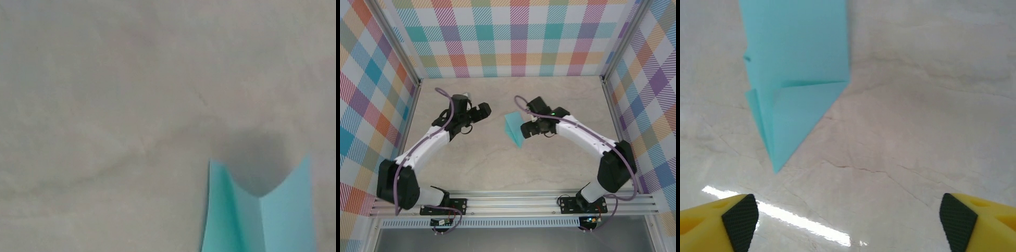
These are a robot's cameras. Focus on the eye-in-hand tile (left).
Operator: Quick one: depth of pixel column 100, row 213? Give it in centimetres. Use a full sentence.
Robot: Along the camera's viewing axis, pixel column 100, row 213 is 26.3cm out.
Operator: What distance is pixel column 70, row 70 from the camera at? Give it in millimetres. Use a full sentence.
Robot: In this image, the depth of pixel column 70, row 70 is roughly 281mm.
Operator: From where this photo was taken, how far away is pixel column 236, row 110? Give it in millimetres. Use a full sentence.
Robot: From the lens, pixel column 236, row 110 is about 337mm away.
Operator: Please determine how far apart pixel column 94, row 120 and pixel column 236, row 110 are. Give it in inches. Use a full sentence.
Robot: A string stretched from pixel column 94, row 120 to pixel column 236, row 110 would measure 4.6in.
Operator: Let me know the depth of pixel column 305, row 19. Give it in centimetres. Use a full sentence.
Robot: The range from the camera to pixel column 305, row 19 is 41.0cm.
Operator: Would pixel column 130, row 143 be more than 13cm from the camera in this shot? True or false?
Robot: True.
